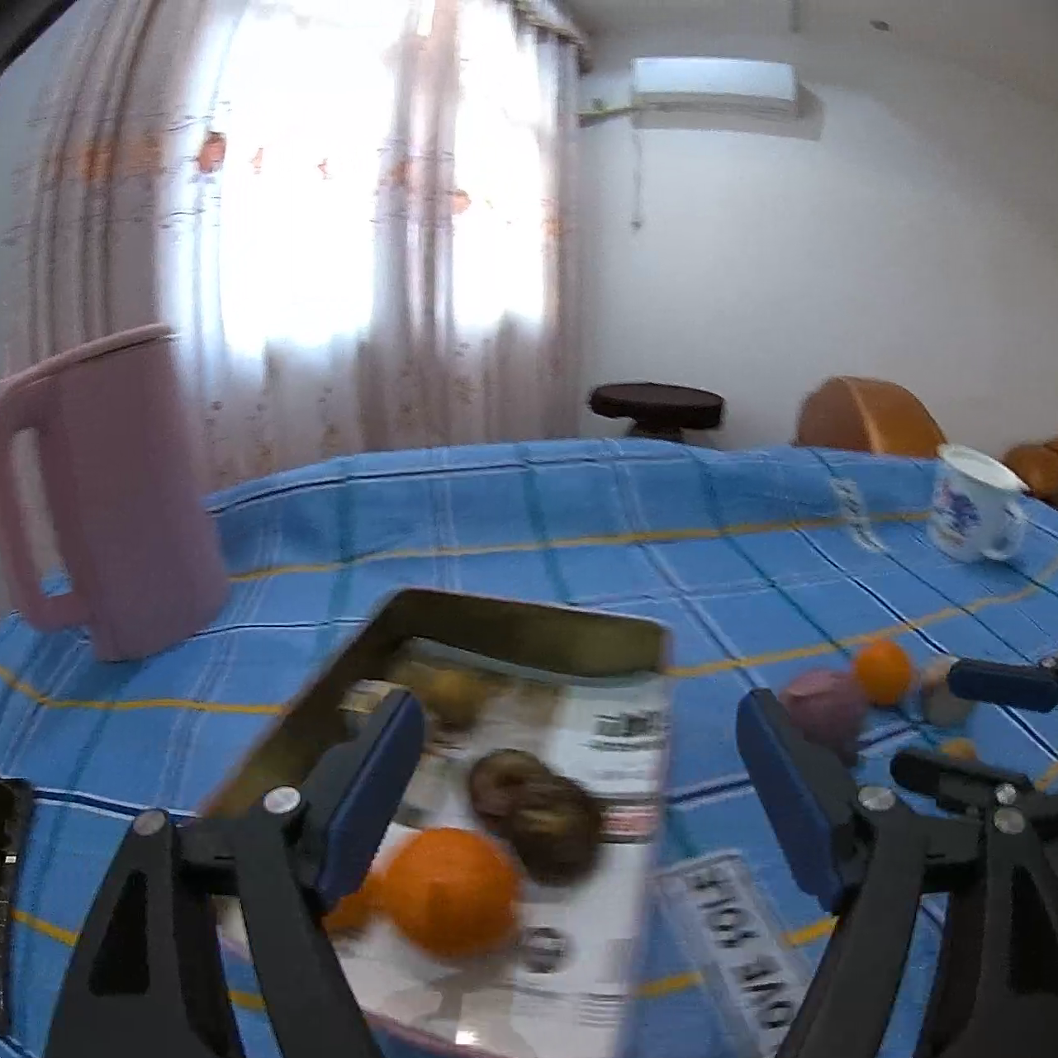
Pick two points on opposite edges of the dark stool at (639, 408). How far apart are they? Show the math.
True size ≈ 59.3 cm
Edges: (586, 401), (723, 420)
Size in the image = √((723 - 586)² + (420 - 401)²) = 138 px
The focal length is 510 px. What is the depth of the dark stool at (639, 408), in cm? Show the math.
Distance = focal length × true size / size in the image = 510 × 59.3 / 138 = 219.2 cm
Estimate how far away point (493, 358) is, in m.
1.820
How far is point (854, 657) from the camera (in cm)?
28.1
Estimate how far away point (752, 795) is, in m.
0.197
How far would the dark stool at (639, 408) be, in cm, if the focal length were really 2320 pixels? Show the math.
Distance = focal length × true size / size in the image = 2320 × 59.3 / 138 = 996.9 cm
